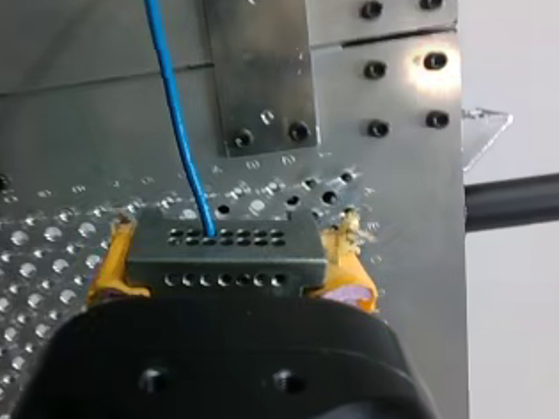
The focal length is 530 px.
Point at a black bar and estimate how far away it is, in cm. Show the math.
Location: (552, 197)
Edge pixels: (531, 177), (537, 223)
Size in the image = sqrt((537 - 531)**2 + (223 - 177)**2) = 46 px
Actual size ~ 2.9 cm
Depth = focal length * actual size / size in the image = 530 * 2.9 / 46 = 33.4 cm
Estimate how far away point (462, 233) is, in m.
0.32
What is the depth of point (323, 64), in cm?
28.4
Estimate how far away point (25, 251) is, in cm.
31.6
